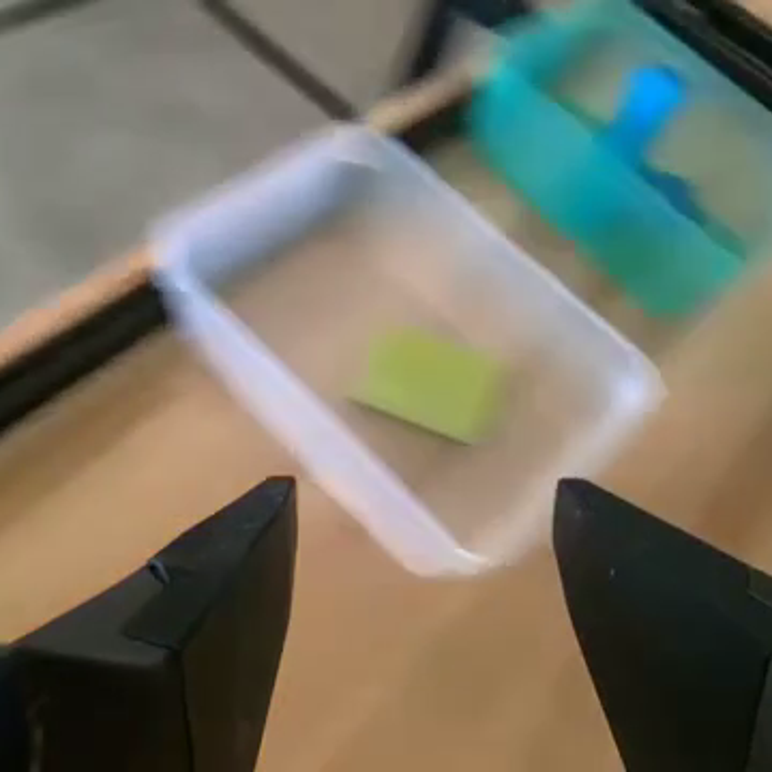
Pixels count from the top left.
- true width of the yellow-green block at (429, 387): 4.4cm
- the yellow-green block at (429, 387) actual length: 6.3cm
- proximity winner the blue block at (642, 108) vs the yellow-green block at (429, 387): The yellow-green block
